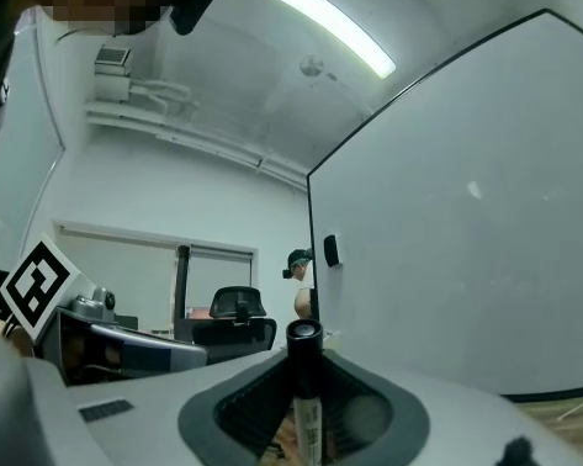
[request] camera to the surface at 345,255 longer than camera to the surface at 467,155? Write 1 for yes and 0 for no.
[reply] 1
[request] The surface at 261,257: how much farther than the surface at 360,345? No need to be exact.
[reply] ~172 cm.
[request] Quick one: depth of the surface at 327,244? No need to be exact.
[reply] ~65 cm.
